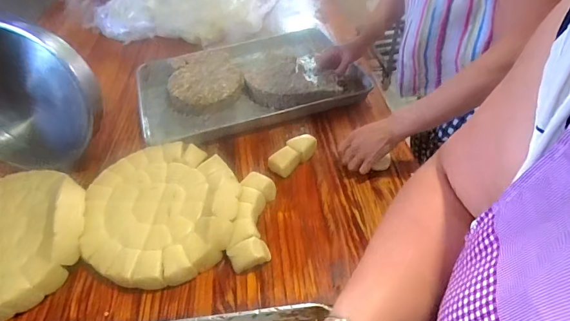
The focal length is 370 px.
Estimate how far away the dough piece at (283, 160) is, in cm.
83.6
